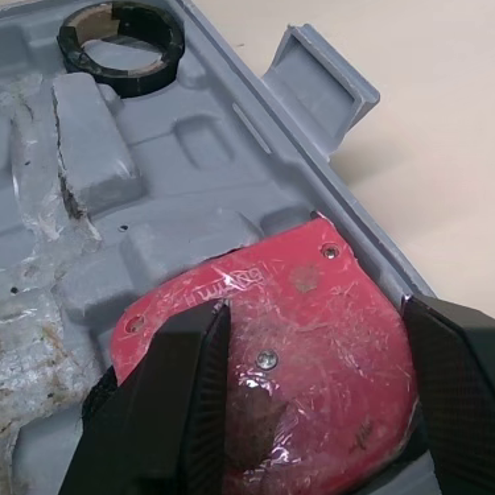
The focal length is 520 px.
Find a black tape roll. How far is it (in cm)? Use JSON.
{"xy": [120, 75], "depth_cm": 17.3}
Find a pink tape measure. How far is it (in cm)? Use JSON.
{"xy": [277, 345], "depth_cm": 10.5}
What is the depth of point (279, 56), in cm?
15.4
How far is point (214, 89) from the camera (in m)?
0.175
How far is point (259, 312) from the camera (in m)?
0.111
